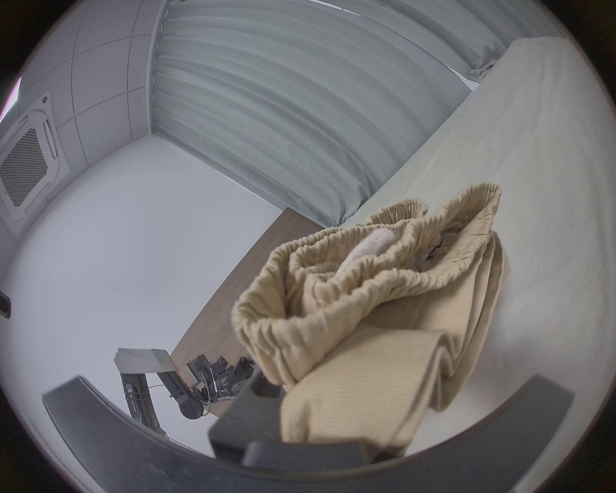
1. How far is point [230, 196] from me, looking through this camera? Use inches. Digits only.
52.8
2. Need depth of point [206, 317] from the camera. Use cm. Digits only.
79.6
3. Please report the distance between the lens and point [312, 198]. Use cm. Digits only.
133.0
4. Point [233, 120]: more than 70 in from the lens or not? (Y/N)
N
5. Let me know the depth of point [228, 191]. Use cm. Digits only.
135.7
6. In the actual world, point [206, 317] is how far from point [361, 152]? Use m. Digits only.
1.356
